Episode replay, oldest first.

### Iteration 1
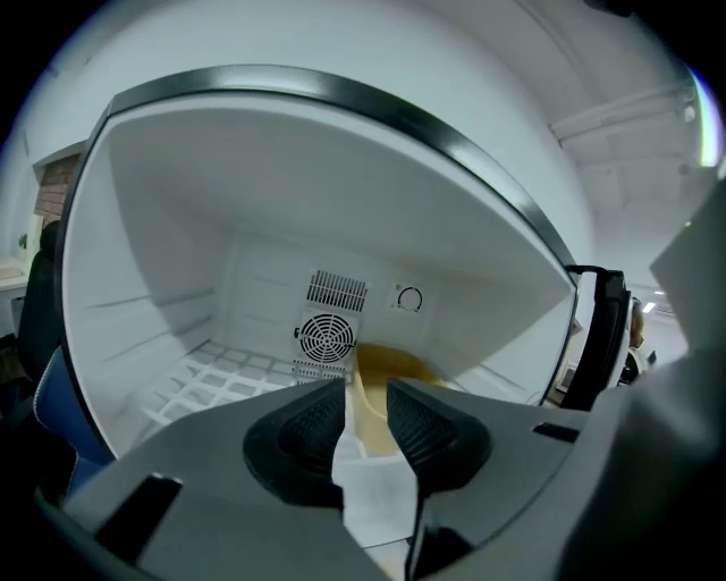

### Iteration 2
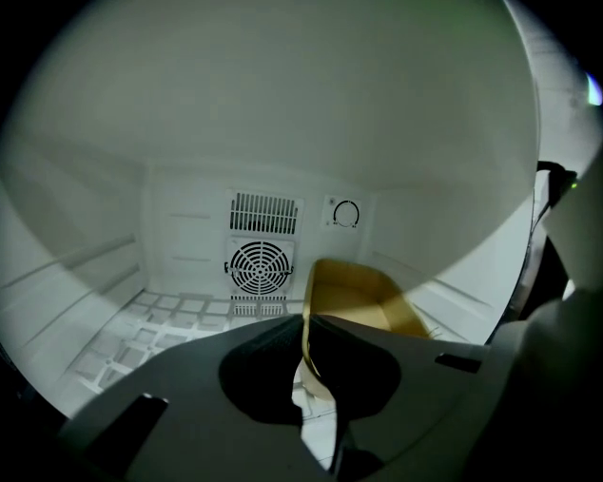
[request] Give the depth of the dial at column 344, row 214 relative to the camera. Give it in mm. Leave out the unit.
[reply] 220
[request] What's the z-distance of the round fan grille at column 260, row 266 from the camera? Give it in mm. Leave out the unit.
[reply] 195
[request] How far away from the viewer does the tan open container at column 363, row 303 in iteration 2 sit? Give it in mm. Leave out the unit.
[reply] 176
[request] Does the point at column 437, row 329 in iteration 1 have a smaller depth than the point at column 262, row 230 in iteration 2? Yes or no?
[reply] no
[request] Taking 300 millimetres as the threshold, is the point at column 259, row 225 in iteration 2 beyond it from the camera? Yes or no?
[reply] no
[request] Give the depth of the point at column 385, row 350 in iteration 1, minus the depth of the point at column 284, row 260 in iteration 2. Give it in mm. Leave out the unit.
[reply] 80
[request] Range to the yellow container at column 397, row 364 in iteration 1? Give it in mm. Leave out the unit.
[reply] 283
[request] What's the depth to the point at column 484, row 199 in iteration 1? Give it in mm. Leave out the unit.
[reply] 62
